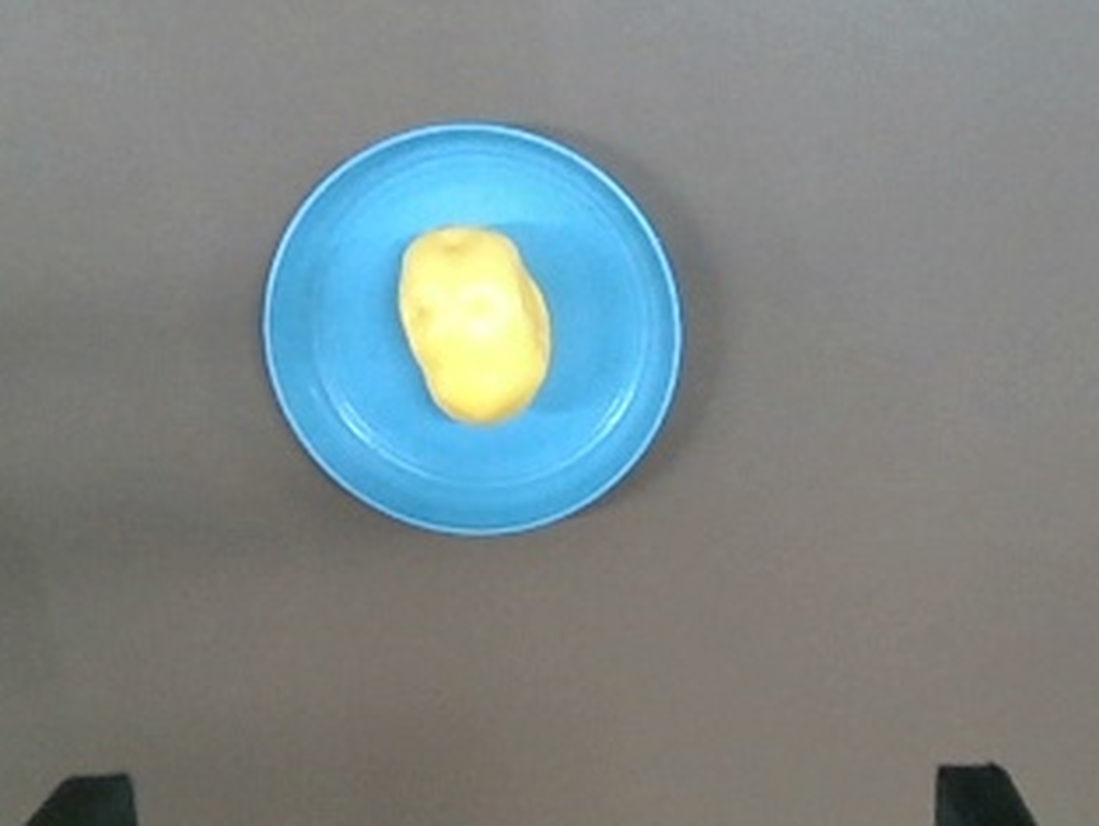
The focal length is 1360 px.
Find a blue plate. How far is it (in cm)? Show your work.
Position in the image: (358, 407)
Edges: (264, 330), (680, 330)
Span in pixels = 680 - 264 = 416 px
True span ≈ 19.6 cm
Depth = focal length × true span / span in pixels = 1360 × 19.6 / 416 = 64.1 cm
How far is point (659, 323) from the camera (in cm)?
63.1
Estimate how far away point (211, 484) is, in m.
0.68
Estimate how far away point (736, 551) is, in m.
0.67
